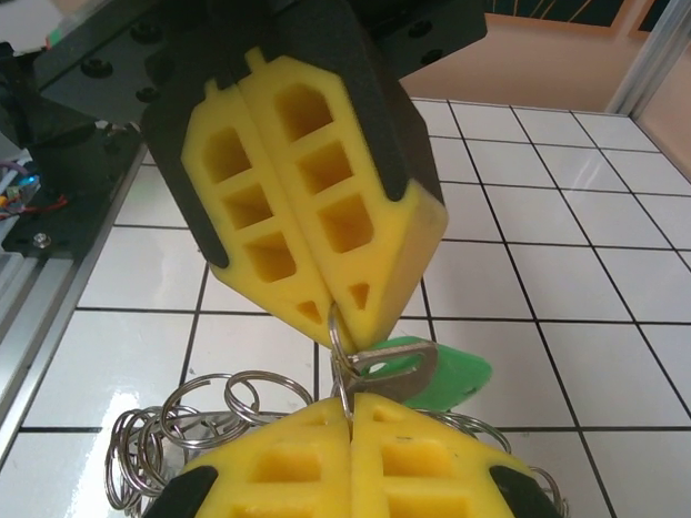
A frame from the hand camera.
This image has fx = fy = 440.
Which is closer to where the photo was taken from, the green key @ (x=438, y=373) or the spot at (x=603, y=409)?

green key @ (x=438, y=373)

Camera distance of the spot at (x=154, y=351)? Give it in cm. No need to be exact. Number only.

34

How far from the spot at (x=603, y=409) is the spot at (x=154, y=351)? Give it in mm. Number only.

356

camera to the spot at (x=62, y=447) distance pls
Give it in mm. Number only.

285

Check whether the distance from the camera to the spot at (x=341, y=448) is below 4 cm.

no

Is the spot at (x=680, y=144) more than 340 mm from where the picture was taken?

yes

